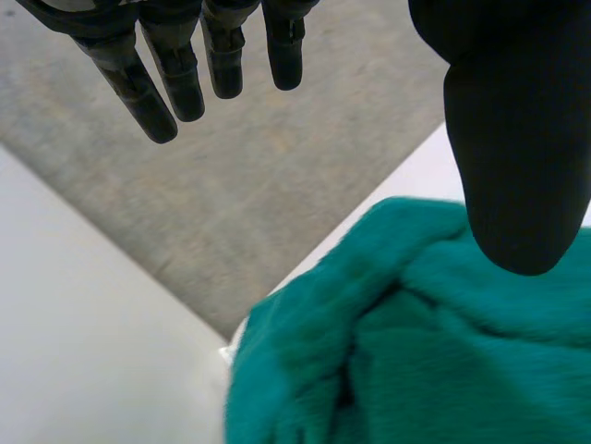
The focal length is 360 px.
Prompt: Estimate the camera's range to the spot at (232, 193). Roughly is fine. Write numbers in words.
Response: Four hundred seventy-six millimetres

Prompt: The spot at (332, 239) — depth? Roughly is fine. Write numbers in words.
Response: Five hundred eight millimetres

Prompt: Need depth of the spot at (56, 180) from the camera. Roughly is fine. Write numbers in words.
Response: Four hundred twenty millimetres

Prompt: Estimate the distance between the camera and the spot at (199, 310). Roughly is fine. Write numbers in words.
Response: Four hundred seventy-seven millimetres

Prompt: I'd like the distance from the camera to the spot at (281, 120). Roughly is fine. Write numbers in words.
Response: Four hundred eighty-three millimetres

